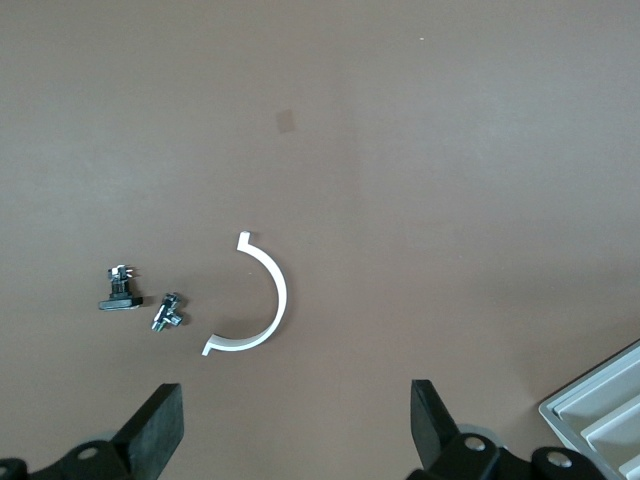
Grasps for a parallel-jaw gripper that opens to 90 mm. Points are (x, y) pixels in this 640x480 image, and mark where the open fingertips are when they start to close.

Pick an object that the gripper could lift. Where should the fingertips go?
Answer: [[271, 308], [290, 315]]

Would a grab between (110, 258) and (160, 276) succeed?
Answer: No

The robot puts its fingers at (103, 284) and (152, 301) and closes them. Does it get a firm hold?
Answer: Yes

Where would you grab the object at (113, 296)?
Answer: [[110, 262], [135, 314]]

